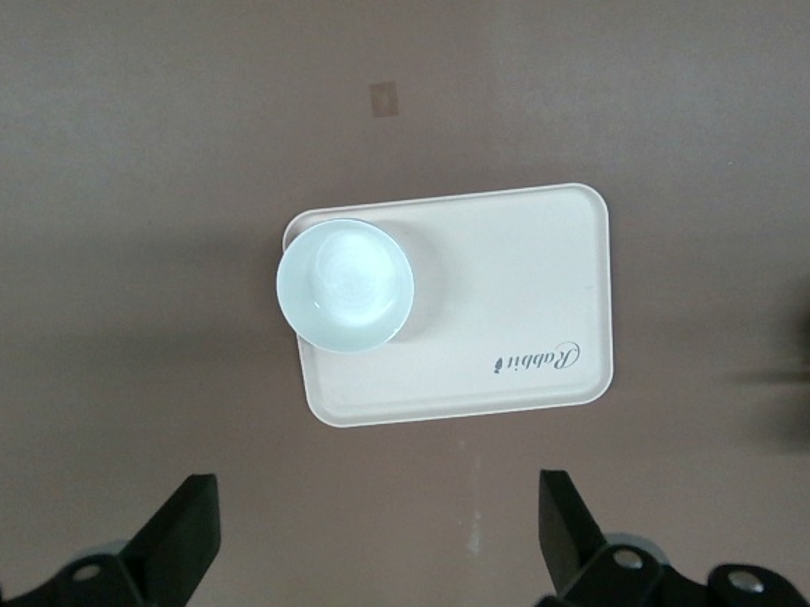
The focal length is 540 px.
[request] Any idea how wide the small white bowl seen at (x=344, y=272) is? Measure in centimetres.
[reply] Around 11.8 centimetres, I'd say.
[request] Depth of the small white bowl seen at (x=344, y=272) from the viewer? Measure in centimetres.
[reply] Estimated at 51.0 centimetres.
